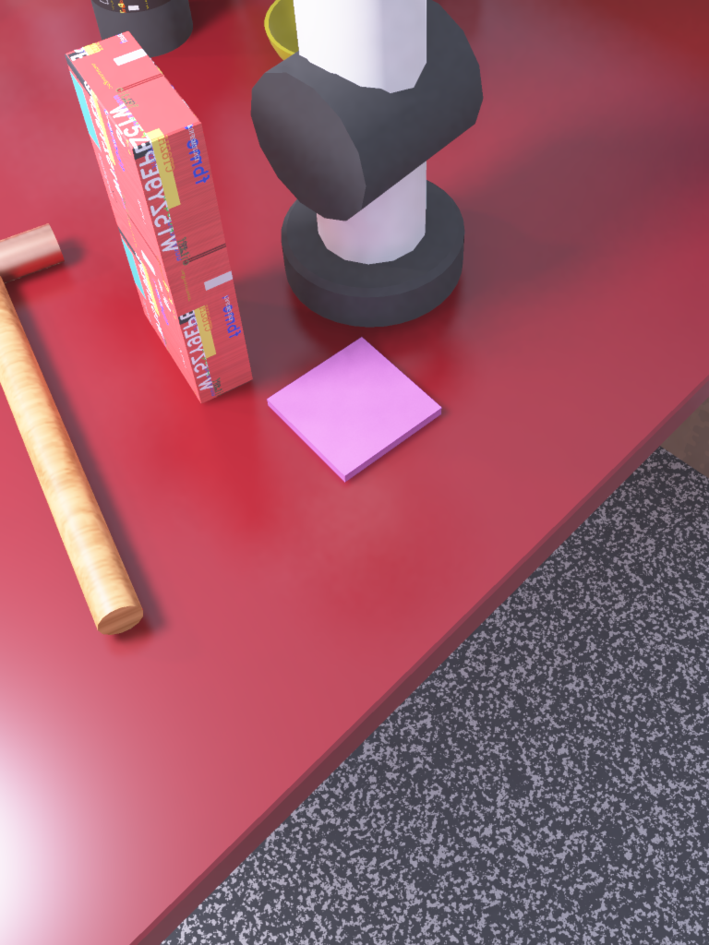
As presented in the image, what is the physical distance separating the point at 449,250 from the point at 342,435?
14.1 cm

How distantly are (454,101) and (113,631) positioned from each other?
34.5cm

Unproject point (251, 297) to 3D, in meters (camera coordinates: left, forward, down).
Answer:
(0.068, 0.692, -0.115)

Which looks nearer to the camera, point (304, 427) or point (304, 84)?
point (304, 84)

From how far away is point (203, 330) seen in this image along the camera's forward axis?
1.959ft

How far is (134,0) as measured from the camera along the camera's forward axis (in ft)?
2.64

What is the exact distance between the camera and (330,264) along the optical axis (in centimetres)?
65.7

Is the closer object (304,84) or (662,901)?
(304,84)

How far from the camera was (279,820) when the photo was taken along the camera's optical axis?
52.2 centimetres

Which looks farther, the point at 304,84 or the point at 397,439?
the point at 397,439

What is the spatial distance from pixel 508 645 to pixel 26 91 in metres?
0.82

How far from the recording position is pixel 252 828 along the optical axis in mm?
500

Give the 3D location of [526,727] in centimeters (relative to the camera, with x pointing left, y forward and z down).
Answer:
(-20.2, 123.4, 30.0)

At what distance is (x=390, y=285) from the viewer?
25.37 inches

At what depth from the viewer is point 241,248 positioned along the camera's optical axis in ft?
2.36

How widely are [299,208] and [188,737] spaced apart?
349 millimetres

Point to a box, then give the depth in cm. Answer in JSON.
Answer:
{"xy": [164, 209], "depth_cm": 52.0}

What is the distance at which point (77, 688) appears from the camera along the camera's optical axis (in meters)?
0.54
